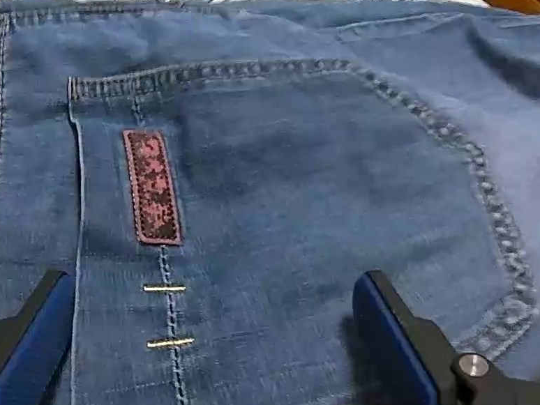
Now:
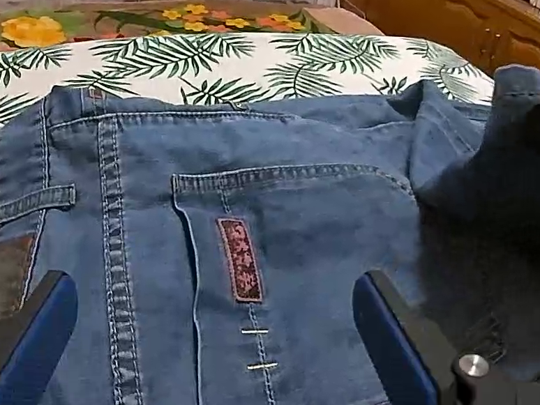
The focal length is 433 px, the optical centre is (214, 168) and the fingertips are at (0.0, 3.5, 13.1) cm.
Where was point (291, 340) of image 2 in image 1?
[218, 304]
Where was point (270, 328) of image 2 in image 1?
[188, 285]
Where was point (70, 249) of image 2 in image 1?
out of view
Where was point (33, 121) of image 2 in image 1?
out of view
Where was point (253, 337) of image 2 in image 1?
[161, 297]
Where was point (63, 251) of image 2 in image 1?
out of view
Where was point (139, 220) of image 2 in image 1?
[21, 139]
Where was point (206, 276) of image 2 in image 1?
[96, 207]
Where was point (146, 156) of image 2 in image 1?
[37, 59]
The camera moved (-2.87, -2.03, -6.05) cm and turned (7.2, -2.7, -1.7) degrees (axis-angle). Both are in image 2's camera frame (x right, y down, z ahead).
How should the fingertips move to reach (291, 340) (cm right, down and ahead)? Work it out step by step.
Match in image 1: (218, 304)
Lens distortion: too large to triangulate
Estimated depth: about 17.5 cm
Right of the camera: about 3.3 cm
Down from the camera: about 7.5 cm
Offset = (right, down, depth) - fingertips = (3.3, 7.5, 17.5) - (0.0, 3.5, 13.1) = (3.3, 4.0, 4.4) cm
If I closed now, would that point be between the fingertips? no
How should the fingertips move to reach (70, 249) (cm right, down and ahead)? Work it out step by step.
Match in image 1: out of view, so can't triangulate
Estimated depth: about 19.9 cm
Right of the camera: about -7.0 cm
Down from the camera: about 3.9 cm
Offset = (right, down, depth) - fingertips = (-7.0, 3.9, 19.9) - (0.0, 3.5, 13.1) = (-7.0, 0.4, 6.8) cm
If I closed now, would that point be between the fingertips? no
